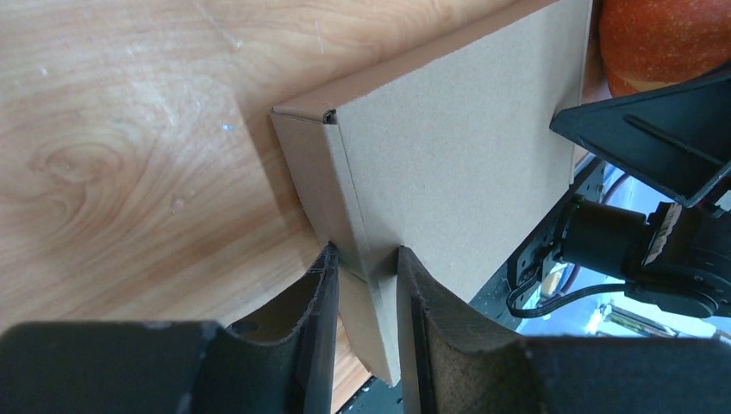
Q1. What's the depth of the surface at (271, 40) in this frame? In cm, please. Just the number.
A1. 12.1

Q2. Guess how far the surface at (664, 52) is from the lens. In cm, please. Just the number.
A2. 24.8

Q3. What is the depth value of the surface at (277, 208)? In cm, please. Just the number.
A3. 14.0

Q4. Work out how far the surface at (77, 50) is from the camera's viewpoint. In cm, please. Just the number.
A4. 8.8

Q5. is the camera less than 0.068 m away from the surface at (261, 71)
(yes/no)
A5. No

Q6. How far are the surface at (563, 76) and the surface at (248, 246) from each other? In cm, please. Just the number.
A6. 19.2

